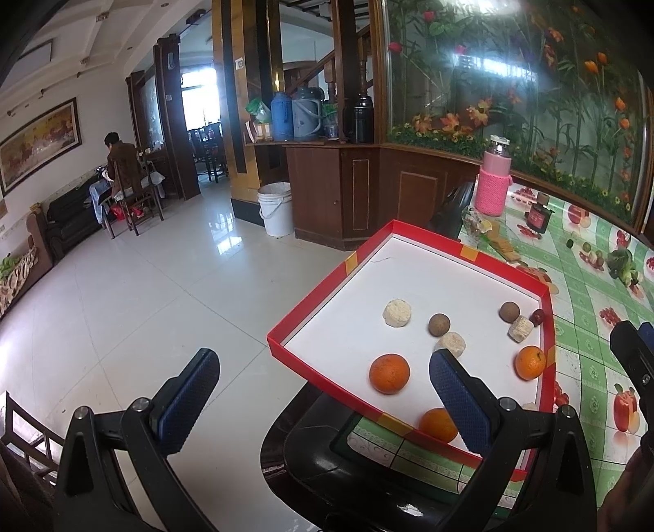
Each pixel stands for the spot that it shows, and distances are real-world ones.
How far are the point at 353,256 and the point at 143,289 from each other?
184.8 cm

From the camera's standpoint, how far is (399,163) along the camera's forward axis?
1.326 m

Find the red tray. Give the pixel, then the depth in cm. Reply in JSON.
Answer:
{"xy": [310, 315], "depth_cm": 24.9}

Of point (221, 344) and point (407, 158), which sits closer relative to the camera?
point (221, 344)

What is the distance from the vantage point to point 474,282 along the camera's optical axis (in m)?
0.293

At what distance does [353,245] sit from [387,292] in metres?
1.478

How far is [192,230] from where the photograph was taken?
7.233 feet

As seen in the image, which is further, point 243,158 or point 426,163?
point 243,158

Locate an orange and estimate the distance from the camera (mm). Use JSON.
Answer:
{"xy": [389, 374], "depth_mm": 175}

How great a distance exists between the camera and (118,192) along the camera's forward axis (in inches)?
78.18

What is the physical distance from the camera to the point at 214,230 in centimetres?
216.3

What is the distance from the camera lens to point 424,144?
1.216m

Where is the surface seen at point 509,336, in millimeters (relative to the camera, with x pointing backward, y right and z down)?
(-223, 207, 66)

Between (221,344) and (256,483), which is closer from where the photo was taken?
(256,483)

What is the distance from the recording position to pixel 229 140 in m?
1.834

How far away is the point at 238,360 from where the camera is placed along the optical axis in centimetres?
108.5

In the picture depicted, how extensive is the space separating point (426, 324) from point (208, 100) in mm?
5125

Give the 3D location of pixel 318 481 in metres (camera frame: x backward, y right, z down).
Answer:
(-0.142, -0.005, 0.152)

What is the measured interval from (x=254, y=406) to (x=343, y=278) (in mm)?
870
